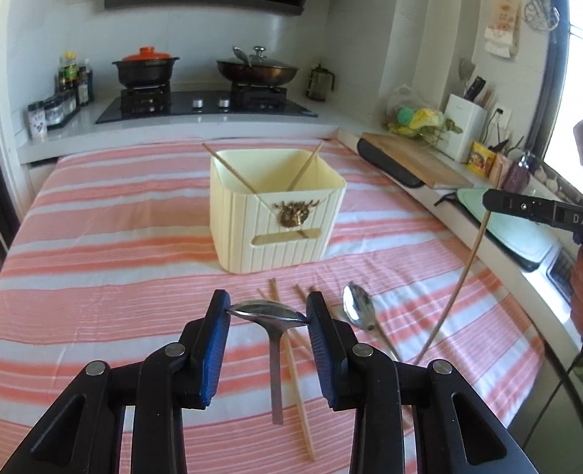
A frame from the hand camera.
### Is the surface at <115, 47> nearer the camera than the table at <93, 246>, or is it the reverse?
the table at <93, 246>

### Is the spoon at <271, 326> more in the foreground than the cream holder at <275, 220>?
yes

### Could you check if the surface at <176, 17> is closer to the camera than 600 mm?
no

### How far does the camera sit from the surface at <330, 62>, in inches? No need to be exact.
45 in

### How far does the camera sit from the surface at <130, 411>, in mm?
185 mm

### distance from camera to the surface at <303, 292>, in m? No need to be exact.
0.35 m

